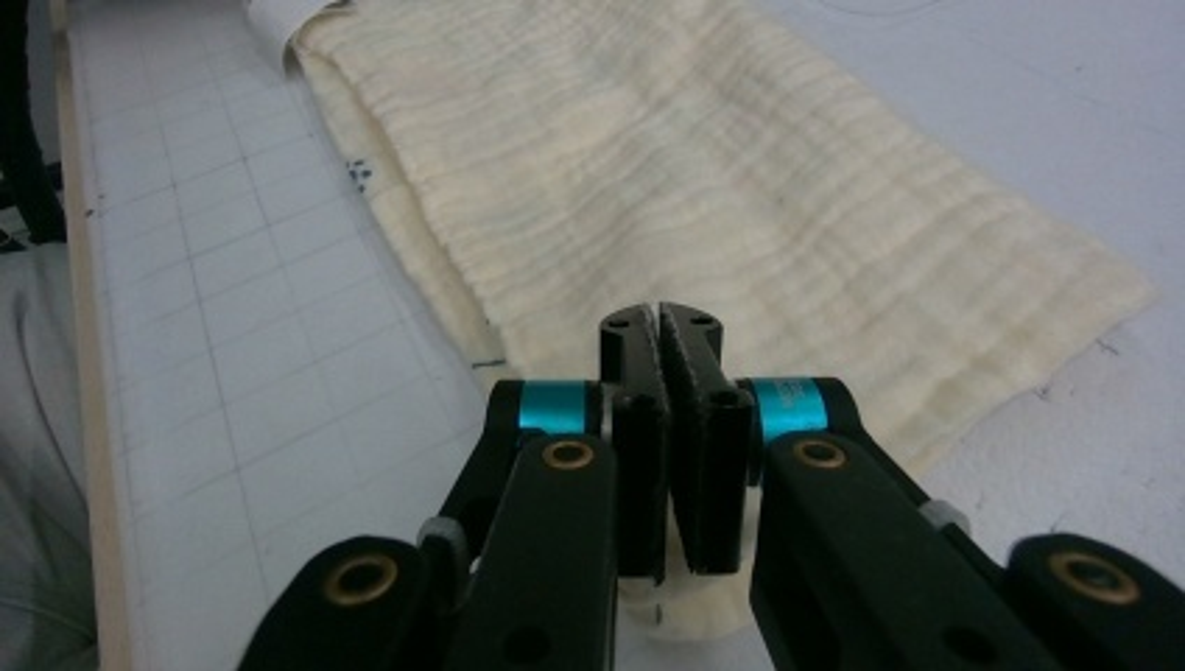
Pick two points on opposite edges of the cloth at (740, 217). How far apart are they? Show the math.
True span ≈ 24.8 cm
Endpoints: (330, 126), (1140, 306)
Span in pixels = √((1140 - 330)² + (306 - 126)²) = 830 px
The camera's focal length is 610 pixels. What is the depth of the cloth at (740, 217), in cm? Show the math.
Depth = focal length × true span / span in pixels = 610 × 24.8 / 830 = 18.2 cm
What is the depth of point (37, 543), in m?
0.257
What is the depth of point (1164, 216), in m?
0.166
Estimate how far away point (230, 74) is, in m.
0.241
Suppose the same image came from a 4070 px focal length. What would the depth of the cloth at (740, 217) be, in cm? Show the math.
Depth = focal length × true span / span in pixels = 4070 × 24.8 / 830 = 121.6 cm
